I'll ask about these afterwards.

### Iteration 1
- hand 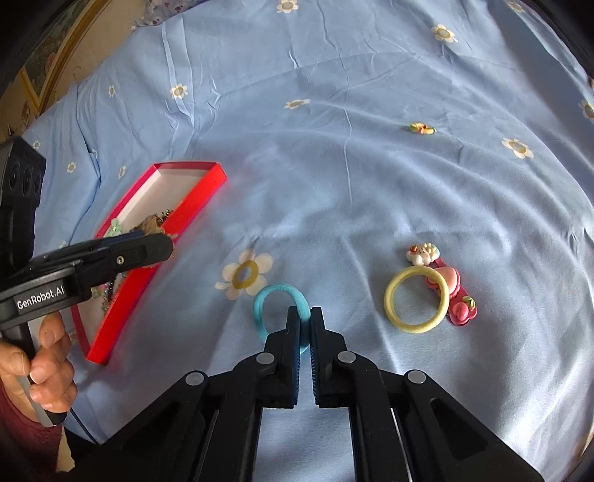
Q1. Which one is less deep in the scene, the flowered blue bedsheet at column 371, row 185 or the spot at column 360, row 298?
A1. The spot at column 360, row 298

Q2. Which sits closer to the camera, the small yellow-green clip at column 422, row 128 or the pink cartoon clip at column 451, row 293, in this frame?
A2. The pink cartoon clip

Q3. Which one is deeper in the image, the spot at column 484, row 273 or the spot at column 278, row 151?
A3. The spot at column 278, row 151


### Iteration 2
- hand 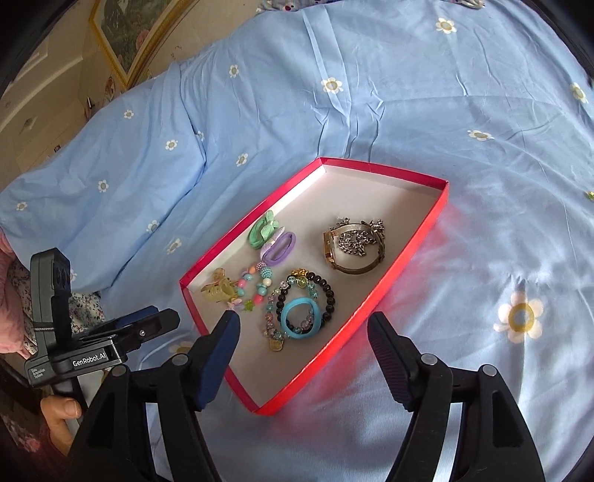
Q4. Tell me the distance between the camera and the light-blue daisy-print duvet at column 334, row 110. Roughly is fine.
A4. Roughly 425 mm

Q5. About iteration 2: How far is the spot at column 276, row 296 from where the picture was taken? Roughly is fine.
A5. Roughly 227 mm

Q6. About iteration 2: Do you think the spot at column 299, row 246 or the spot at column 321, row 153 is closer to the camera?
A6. The spot at column 299, row 246


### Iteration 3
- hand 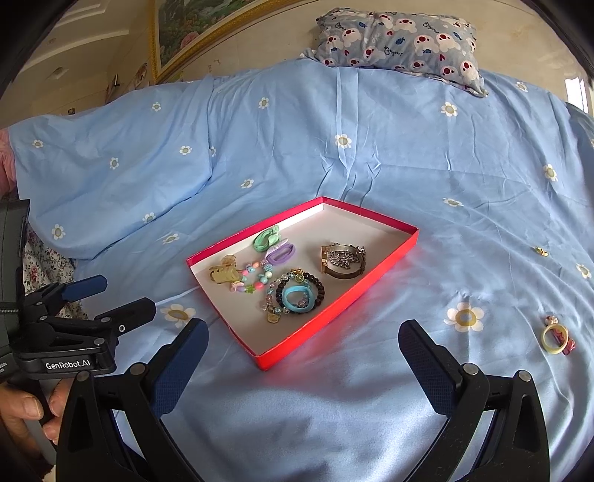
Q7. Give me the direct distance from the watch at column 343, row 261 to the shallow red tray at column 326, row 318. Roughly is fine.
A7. Roughly 108 mm

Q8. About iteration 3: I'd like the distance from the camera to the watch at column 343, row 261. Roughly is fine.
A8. Roughly 302 mm

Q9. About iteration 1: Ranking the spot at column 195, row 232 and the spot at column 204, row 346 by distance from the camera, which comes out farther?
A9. The spot at column 195, row 232

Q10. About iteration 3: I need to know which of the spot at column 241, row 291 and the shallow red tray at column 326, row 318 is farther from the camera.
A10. The spot at column 241, row 291

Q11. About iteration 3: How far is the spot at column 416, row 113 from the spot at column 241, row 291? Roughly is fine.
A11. Roughly 597 mm

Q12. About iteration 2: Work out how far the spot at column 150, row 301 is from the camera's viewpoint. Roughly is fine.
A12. Roughly 349 mm

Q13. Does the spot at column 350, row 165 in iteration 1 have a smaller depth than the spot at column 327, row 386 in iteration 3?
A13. No

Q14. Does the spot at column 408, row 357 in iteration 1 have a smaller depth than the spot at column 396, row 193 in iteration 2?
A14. Yes

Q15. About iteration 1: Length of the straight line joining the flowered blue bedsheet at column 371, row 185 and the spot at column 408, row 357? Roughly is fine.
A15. Roughly 131 mm

